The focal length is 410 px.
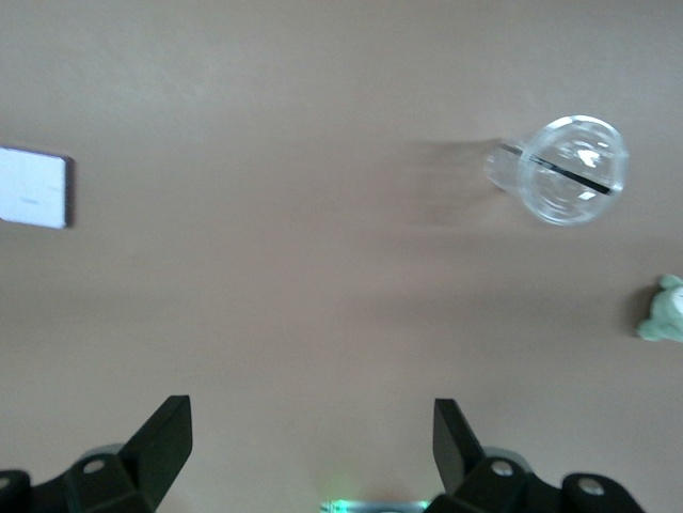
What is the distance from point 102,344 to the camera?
21.86 inches

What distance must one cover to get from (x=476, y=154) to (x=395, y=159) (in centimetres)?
10.0

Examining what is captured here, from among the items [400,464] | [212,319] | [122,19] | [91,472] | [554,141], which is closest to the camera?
[91,472]

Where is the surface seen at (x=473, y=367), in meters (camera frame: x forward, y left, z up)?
(0.588, -0.184, -0.155)

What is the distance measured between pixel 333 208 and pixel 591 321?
0.395 metres

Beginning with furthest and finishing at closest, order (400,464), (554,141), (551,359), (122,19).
(400,464), (551,359), (122,19), (554,141)

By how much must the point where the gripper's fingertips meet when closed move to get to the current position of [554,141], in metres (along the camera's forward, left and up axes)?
(0.208, -0.201, 0.165)

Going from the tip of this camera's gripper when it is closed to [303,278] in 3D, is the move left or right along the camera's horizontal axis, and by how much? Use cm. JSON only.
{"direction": "left", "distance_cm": 4.2}

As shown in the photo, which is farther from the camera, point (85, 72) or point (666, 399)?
point (666, 399)

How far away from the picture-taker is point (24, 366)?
55.9 cm

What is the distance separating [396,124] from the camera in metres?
0.492

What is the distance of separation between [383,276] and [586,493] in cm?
45.2

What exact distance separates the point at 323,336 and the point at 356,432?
0.542 ft

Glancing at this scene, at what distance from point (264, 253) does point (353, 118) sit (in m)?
0.200

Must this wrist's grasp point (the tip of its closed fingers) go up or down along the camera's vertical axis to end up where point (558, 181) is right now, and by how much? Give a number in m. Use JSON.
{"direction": "up", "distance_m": 0.131}

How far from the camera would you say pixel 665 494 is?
2.179ft

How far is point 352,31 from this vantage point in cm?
46.3

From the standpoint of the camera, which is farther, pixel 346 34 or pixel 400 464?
pixel 400 464

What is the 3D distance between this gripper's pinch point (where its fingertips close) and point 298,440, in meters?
0.497

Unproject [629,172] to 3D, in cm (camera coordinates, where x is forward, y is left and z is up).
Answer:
(51.9, -36.2, 10.9)

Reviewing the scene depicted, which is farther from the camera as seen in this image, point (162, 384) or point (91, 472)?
point (162, 384)

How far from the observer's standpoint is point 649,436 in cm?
63.3

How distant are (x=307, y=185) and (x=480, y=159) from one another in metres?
0.215

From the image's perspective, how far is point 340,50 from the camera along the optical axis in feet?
1.534

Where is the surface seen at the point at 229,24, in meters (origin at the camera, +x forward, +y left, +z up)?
(0.456, 0.127, 0.260)

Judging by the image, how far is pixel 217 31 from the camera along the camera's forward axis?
0.457m

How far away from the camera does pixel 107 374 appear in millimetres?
568
